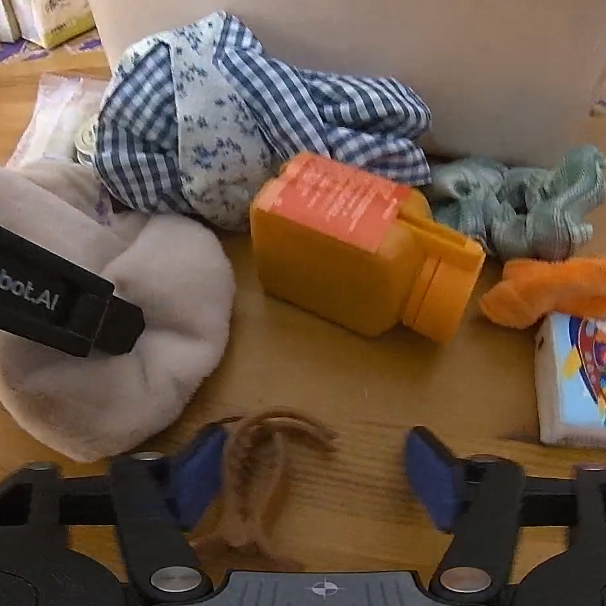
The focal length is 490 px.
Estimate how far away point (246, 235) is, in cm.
21.8
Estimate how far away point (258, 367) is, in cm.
18.3
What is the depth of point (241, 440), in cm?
16.1
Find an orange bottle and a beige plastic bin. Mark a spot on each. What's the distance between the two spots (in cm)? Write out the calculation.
Orange bottle: pixel (351, 246), depth ≈ 15.2 cm
Beige plastic bin: pixel (500, 18), depth ≈ 16.5 cm
Gap across the image ≈ 12.0 cm
Depth gap = 16.5 - 15.2 = 1.3 cm
Distance = sqrt(gap across the image^2 + depth gap^2) = sqrt(12.0^2 + 1.3^2) = 12.1 cm
